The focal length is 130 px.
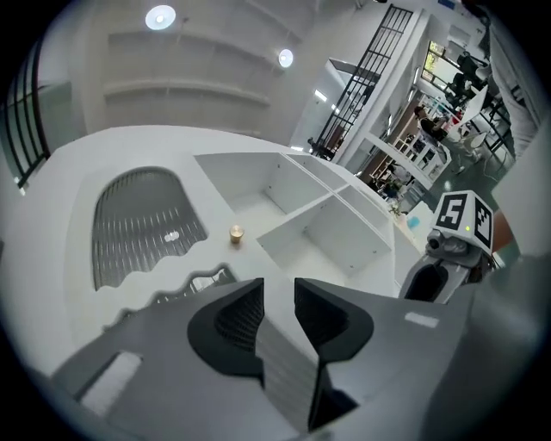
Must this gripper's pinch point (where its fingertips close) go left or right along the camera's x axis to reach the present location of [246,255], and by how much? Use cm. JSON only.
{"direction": "left", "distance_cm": 5.0}

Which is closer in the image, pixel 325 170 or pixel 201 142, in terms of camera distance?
pixel 325 170

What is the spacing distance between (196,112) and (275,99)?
8.607ft

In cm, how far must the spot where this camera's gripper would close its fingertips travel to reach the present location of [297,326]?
8.3

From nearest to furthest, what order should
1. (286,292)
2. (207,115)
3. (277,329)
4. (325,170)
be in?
(277,329)
(286,292)
(325,170)
(207,115)

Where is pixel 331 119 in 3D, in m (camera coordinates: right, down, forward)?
(1.577, -2.904, 3.083)

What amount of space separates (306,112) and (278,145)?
159.89 inches

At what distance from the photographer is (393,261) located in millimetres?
329

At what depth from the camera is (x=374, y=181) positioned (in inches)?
223.79

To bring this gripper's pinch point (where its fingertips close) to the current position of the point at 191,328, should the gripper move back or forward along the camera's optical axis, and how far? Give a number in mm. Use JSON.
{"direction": "back", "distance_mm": 66}

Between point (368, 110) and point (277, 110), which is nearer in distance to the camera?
point (368, 110)

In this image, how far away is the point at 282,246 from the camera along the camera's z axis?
0.46 metres

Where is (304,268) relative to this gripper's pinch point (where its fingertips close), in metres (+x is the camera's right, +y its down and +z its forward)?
(0.097, 0.136, 0.362)

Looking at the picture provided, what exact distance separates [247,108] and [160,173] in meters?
4.81

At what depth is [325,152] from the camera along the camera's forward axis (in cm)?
378.5

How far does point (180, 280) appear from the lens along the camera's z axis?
0.12 meters

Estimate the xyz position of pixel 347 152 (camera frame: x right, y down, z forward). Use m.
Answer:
(2.000, -1.897, 3.190)

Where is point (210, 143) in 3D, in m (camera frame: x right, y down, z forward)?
(-0.536, -0.610, 0.898)

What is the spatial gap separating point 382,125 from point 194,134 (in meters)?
5.47

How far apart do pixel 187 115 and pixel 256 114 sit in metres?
2.25

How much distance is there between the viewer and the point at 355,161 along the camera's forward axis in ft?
12.75

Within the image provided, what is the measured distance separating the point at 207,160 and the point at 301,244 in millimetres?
475

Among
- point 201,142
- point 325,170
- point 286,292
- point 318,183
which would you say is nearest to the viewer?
point 286,292

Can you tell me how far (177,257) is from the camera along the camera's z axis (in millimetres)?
136

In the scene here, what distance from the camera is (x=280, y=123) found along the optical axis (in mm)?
4326

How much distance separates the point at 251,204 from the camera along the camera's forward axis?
60.3cm
